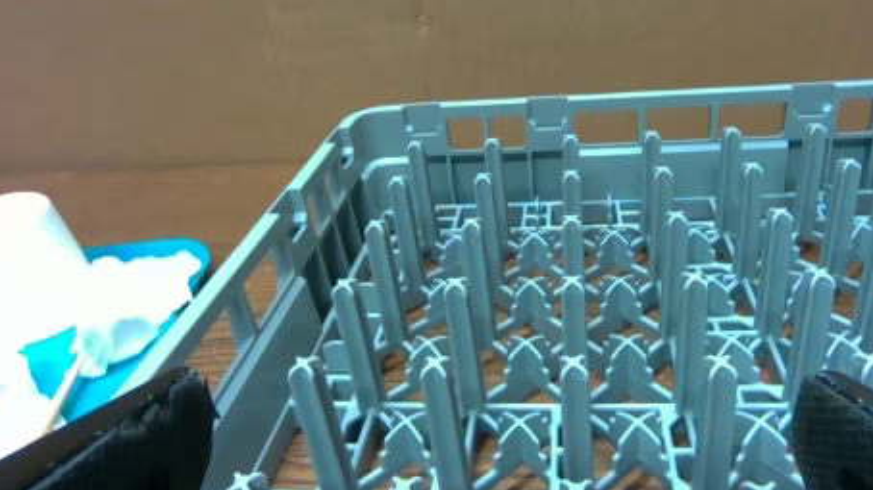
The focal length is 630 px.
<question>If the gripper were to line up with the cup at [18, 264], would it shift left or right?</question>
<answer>left</answer>
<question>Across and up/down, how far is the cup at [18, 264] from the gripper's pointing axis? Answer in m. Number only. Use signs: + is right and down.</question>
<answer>-0.311, 0.145</answer>
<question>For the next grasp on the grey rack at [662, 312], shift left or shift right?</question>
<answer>right</answer>
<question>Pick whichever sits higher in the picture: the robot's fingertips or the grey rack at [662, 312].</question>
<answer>the grey rack at [662, 312]</answer>
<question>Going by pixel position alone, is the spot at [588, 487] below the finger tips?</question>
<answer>yes</answer>
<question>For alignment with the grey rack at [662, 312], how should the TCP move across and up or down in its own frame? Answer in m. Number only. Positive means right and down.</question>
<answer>0.089, 0.147</answer>
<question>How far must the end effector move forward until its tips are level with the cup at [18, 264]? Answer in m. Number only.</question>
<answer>0.261</answer>
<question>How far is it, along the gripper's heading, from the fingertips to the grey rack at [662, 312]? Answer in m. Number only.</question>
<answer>0.218</answer>
